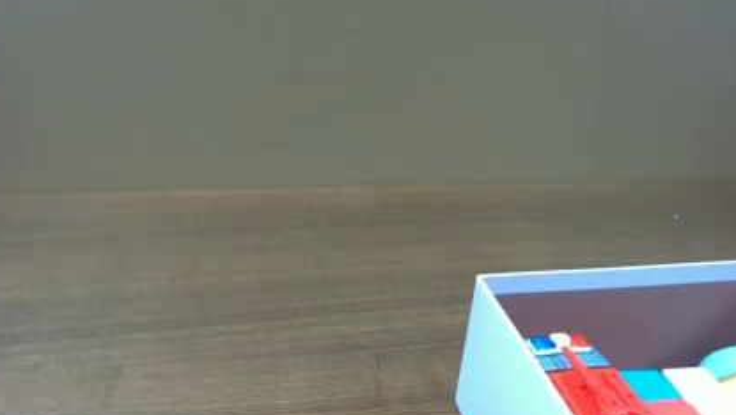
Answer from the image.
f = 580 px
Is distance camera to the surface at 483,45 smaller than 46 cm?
no
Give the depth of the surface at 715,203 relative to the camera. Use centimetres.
around 64.6 cm
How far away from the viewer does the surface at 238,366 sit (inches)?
around 14.4 in
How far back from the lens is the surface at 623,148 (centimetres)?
around 67.6 cm
